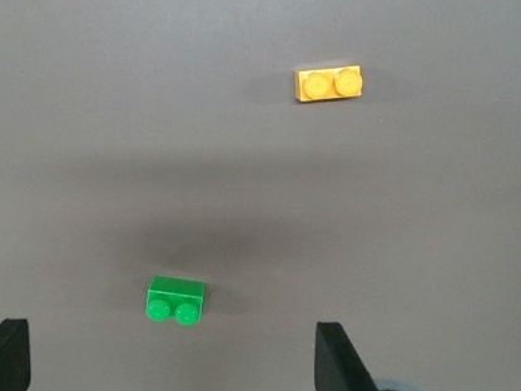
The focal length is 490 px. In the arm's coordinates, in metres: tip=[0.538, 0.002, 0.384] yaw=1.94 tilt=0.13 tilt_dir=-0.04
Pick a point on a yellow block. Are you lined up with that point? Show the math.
Yellow block: at (324, 83)
Spot straight below the gripper: (214, 131)
Error right in the picture ≈ 0.112 m
Error up in the picture ≈ 0.055 m
Picture right, in the arm's axes = (cos(yaw), sin(yaw)) = (cos(1.94), sin(1.94)) = (-0.361, 0.933)
Picture up, in the arm's axes = (-sin(yaw), cos(yaw)) = (-0.933, -0.361)
Move = error right * picture right + error up * picture up = 0.112 * (-0.361, 0.933) + 0.055 * (-0.933, -0.361) = (-0.092, 0.085) m
Target = tip + move = (0.538, 0.002) + (-0.092, 0.085) = (0.446, 0.087) m
Distance to move = sqrt((-0.092)^2 + 0.085^2) = 0.125 m
Lined up (within 0.02 m)? 0.125 >= 0.02, so no
